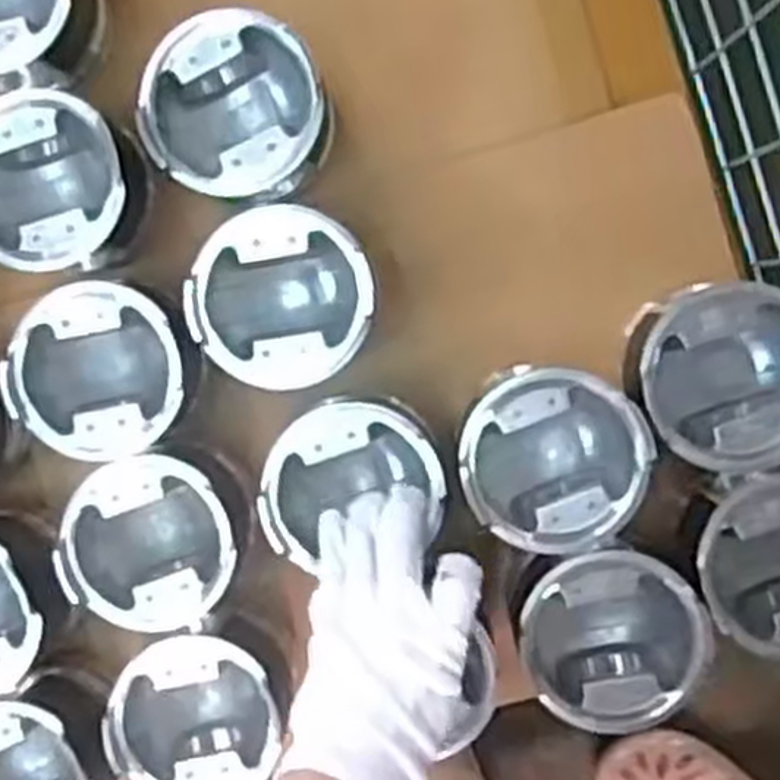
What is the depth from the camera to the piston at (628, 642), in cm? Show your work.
Opposite edges: (518, 642), (713, 642)
Physical size parallel to the image plane ≈ 10.8 cm
Size in pixels = 713 − 518 = 195 px
Focal length ≈ 1130 px
Distance = focal length × physical size ÷ size in pixels = 1130 × 10.8 ÷ 195 = 62.6 cm
